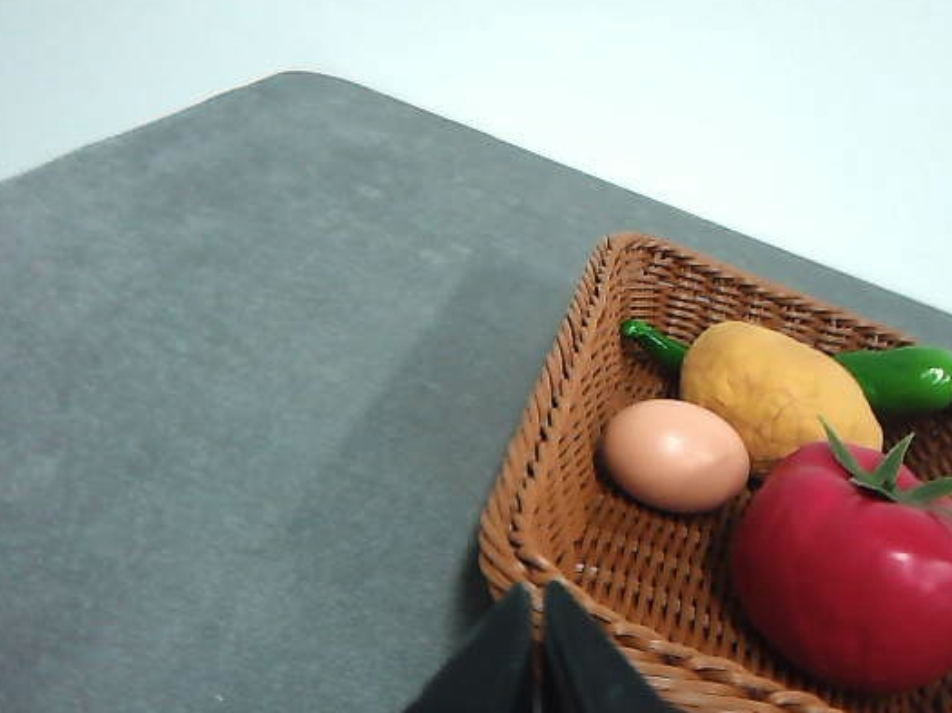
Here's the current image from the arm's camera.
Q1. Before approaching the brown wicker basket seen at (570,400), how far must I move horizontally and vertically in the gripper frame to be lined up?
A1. 1.0 cm to the right and 2.6 cm down

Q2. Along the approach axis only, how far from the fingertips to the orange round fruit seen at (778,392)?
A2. about 21.9 cm

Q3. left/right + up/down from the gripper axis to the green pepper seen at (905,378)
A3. 17.3 cm to the right and 5.3 cm down

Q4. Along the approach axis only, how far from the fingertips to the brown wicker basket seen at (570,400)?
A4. about 16.4 cm

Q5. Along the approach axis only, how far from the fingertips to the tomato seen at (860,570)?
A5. about 11.0 cm

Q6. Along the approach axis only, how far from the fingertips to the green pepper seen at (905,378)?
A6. about 26.7 cm

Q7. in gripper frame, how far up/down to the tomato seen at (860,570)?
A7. 6.1 cm down

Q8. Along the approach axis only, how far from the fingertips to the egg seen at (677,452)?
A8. about 18.3 cm

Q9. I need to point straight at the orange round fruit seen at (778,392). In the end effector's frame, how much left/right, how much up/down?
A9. 9.9 cm to the right and 4.3 cm down

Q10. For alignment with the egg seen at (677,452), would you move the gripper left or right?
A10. right

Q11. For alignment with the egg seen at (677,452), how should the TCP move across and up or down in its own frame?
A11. 5.2 cm to the right and 5.4 cm down

